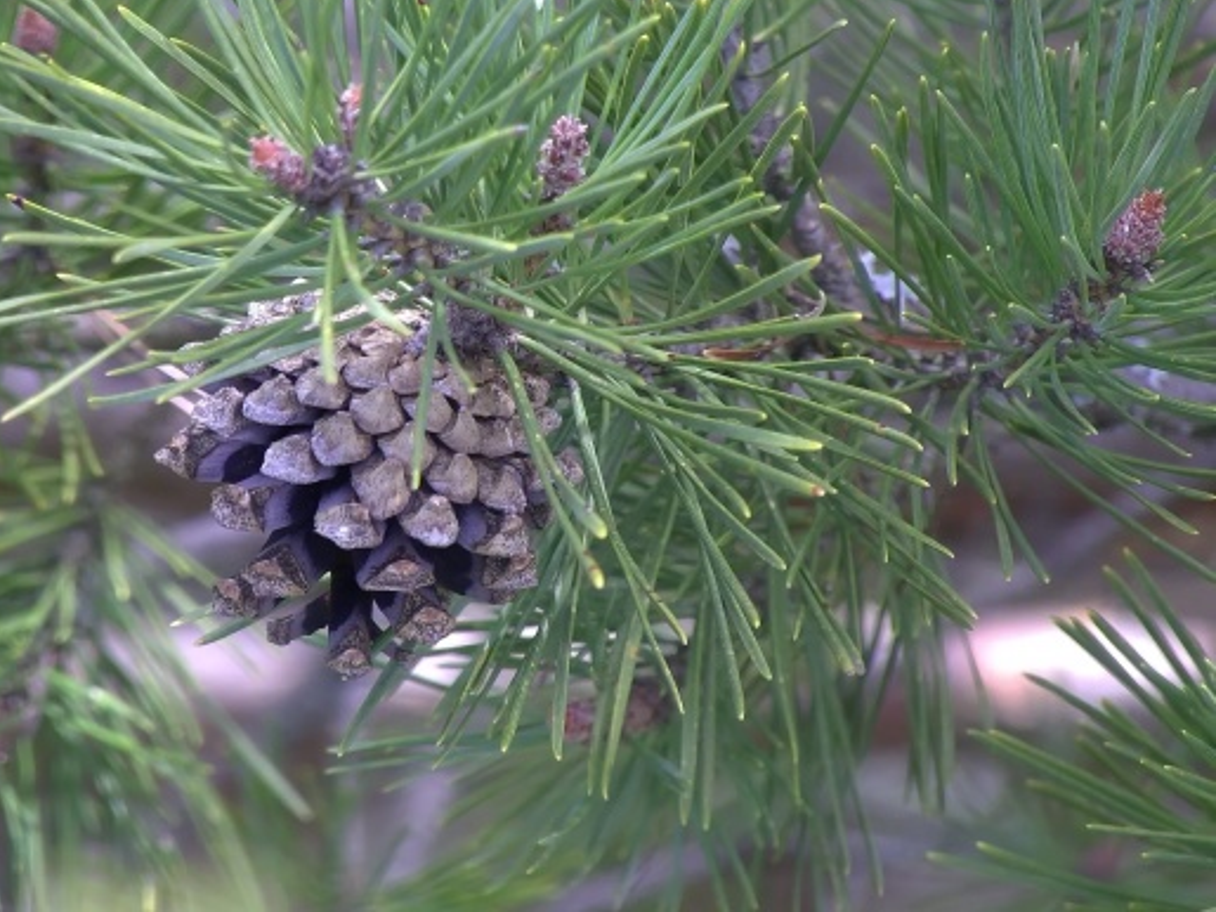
| range to the pine cone at column 364, row 487 | 11in |
| the surface at column 289, row 379 vs the surface at column 818, row 272 nearer | the surface at column 289, row 379 |
| depth to the surface at column 267, row 41 | 11in |
